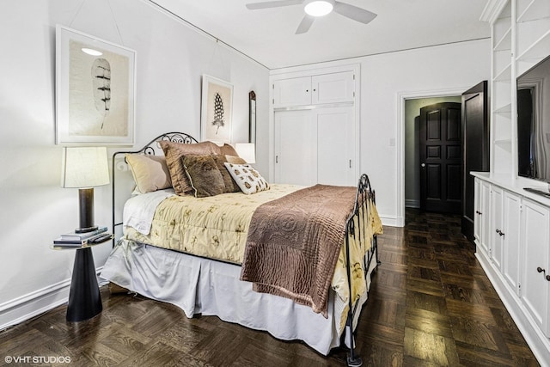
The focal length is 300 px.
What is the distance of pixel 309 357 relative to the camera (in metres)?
1.70

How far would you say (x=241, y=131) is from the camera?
463 cm

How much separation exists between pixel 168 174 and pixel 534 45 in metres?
3.00

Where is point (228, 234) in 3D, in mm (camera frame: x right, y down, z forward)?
(-312, 338, 2020)

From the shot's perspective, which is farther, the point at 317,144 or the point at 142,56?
the point at 317,144

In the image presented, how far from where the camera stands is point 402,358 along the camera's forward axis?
1674mm

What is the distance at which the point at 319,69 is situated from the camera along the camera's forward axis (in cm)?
509

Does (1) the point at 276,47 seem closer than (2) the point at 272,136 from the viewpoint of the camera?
Yes

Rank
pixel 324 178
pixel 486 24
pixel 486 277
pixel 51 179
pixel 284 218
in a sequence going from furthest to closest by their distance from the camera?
1. pixel 324 178
2. pixel 486 24
3. pixel 486 277
4. pixel 51 179
5. pixel 284 218

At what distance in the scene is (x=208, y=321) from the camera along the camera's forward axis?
208cm

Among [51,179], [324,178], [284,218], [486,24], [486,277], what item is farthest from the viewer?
[324,178]

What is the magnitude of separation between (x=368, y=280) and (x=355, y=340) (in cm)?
64

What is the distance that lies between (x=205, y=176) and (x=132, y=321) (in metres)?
1.21

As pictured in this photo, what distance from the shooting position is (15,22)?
203 centimetres

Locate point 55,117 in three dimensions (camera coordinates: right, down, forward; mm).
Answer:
(-1643, -495, 2270)

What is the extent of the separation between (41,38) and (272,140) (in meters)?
3.77

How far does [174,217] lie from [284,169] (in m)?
3.45

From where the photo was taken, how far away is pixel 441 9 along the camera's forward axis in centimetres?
326

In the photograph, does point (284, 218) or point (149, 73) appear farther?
point (149, 73)

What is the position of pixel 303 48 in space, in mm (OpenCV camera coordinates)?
(418, -1958, 4402)

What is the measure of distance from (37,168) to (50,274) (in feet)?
2.64

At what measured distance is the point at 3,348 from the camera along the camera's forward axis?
180 cm

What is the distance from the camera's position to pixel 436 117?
18.4ft
